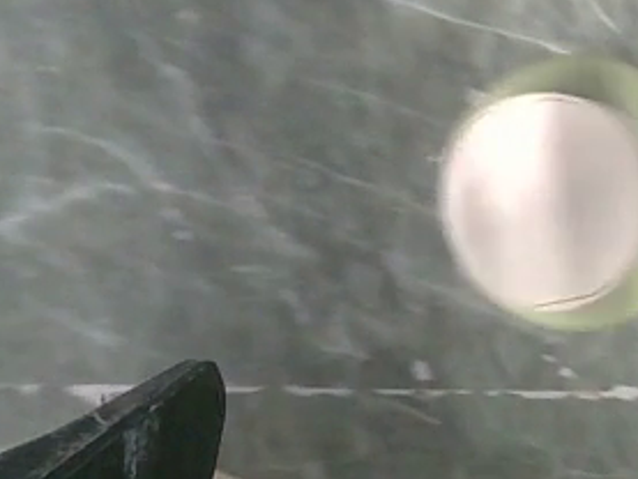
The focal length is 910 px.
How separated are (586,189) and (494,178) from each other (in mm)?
20

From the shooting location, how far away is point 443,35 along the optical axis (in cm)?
35.1

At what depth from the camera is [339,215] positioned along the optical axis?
0.38 meters

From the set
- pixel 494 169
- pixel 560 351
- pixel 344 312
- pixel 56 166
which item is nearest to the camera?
pixel 494 169

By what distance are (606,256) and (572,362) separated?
0.562 feet

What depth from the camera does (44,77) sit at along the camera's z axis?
43.2cm

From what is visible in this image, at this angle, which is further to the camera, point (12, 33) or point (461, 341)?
point (12, 33)

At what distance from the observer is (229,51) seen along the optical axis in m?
0.39

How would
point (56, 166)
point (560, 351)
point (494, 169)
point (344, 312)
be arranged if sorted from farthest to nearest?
point (56, 166)
point (344, 312)
point (560, 351)
point (494, 169)

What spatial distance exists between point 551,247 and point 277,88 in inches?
8.51

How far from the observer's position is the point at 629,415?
0.34 meters

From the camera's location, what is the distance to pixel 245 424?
16.13 inches

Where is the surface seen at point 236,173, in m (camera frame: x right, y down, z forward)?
(-0.034, -0.028, 0.397)

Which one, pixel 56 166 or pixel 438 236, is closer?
pixel 438 236

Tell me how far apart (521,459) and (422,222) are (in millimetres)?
105

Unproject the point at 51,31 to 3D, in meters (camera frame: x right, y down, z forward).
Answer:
(-0.116, -0.092, 0.427)

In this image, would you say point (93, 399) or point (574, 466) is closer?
point (574, 466)

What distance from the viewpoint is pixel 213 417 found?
0.15m

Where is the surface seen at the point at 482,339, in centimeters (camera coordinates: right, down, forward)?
(6.6, 4.0, 35.8)

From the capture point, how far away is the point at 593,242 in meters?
0.18

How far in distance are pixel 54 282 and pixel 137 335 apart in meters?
0.05

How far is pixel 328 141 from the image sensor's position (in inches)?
14.84

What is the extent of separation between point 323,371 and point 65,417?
138mm
